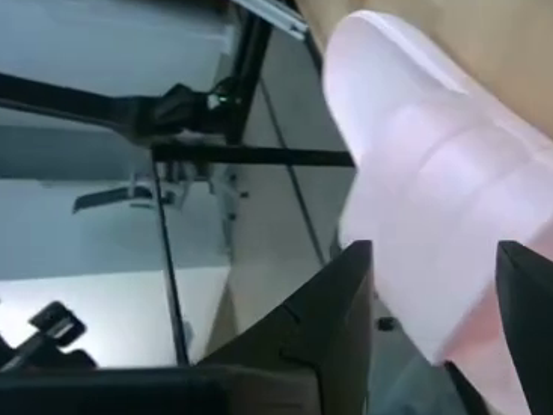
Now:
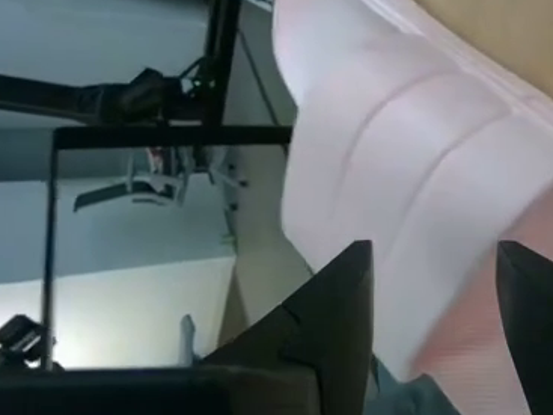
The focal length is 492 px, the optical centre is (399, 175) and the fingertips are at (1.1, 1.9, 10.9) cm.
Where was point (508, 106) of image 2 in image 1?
[531, 154]
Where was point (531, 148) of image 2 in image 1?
[548, 186]
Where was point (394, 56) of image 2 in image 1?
[442, 109]
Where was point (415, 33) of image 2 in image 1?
[457, 91]
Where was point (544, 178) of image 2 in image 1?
out of view
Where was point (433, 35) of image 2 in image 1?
[471, 93]
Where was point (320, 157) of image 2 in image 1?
[382, 188]
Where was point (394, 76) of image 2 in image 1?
[444, 126]
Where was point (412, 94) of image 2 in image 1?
[458, 141]
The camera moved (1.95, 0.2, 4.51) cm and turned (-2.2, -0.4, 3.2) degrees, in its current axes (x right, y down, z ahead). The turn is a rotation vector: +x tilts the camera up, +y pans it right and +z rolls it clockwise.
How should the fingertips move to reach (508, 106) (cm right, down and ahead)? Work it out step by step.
Same point in image 1: (531, 154)
Lens distortion: small
Without the rotation = (531, 154) rotated by (2.2, 0.4, -3.2) degrees = (533, 128)
Shift in x = 533 − 508 = 25 px
Pixels from centre = 533 − 399 = 134 px
Depth = (focal length × move right − pixels from centre × move ahead) ÷ shift = (492 × 1.95 − 134 × 4.51) ÷ 25 = (959.4 − 604.34) ÷ 25 = 355.06 ÷ 25 = 14.2 cm
Right of the camera = (x − centre x) × depth ÷ focal length = (508 − 399) × 14.2 ÷ 492 = 3.1 cm
Down from the camera = (y − centre y) × depth ÷ focal length = (106 − 175) × 14.2 ÷ 492 = -2.0 cm
Offset = (right, down, depth) − fingertips = (3.1, -2.0, 14.2) − (1.1, 1.9, 10.9) = (2.0, -3.9, 3.3) cm
Between the fingers? no
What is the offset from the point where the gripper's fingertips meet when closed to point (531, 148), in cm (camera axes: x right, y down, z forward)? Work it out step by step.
Same point in image 1: (548, 186)
Lens distortion: small
Without the rotation = (548, 186) rotated by (2.2, 0.4, -3.2) degrees = (552, 159)
Shift in x = 552 − 531 = 21 px
Pixels from centre = 552 − 399 = 153 px
Depth = (focal length × move right − pixels from centre × move ahead) ÷ shift = (492 × 1.95 − 153 × 4.51) ÷ 21 = (959.4 − 690.03) ÷ 21 = 269.37 ÷ 21 = 12.8 cm
Right of the camera = (x − centre x) × depth ÷ focal length = (531 − 399) × 12.8 ÷ 492 = 3.4 cm
Down from the camera = (y − centre y) × depth ÷ focal length = (148 − 175) × 12.8 ÷ 492 = -0.7 cm
Offset = (right, down, depth) − fingertips = (3.4, -0.7, 12.8) − (1.1, 1.9, 10.9) = (2.3, -2.6, 1.9) cm
Between the fingers? no
